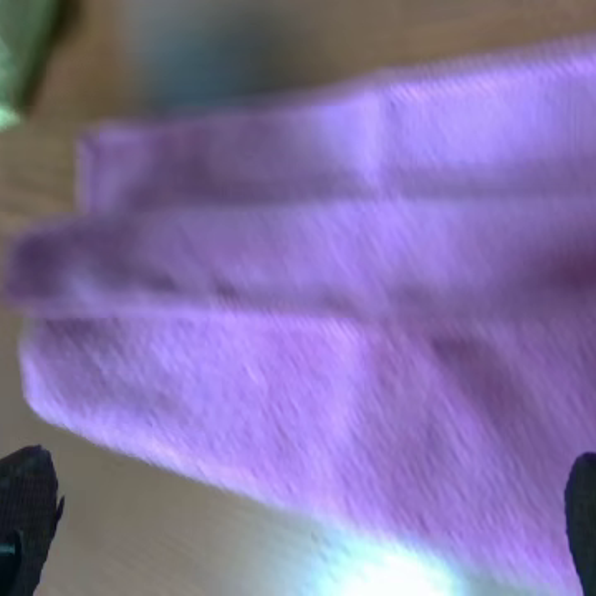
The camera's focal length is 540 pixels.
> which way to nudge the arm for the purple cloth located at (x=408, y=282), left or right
Right.
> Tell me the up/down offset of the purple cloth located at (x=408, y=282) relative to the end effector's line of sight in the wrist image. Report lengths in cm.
Up 0.6 centimeters.
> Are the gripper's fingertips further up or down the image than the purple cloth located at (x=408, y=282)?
Down.
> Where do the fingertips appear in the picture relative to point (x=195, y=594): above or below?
Above.
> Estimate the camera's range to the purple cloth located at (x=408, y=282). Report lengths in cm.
16.7 centimeters.
